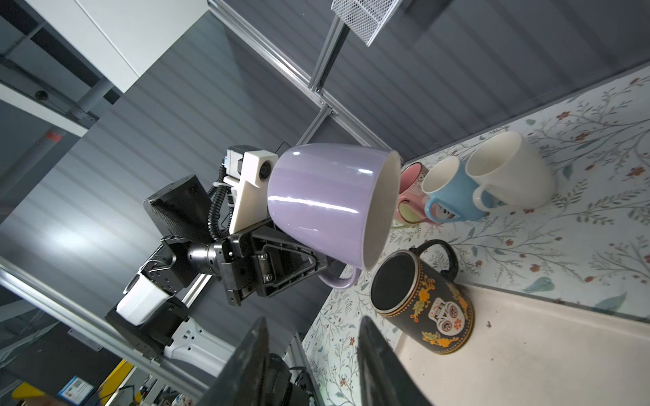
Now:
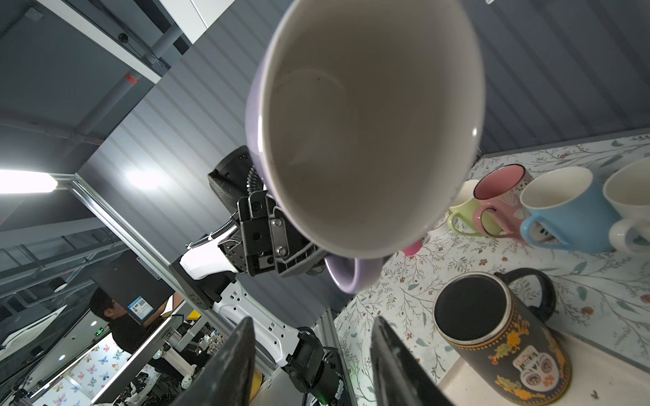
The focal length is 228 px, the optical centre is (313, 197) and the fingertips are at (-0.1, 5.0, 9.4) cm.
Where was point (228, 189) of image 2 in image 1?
[173, 218]
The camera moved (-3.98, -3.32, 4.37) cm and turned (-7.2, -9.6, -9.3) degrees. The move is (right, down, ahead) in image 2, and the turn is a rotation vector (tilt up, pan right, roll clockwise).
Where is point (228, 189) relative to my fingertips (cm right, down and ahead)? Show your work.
In image 1: (173, 218)
Lens distortion: small, but non-square pixels can throw off triangulation
Estimated depth ≈ 25.7 cm
Right of the camera = (x - centre x) × depth / focal length = (228 - 313) × 25.7 / 228 = -9.6 cm
Down from the camera = (y - centre y) × depth / focal length = (189 - 197) × 25.7 / 228 = -0.9 cm
Offset = (right, down, depth) - fingertips = (-9.6, -0.9, 25.7) - (-0.1, 5.0, 9.4) = (-9.5, -5.9, 16.3) cm
Is that point where the fingertips would close? no
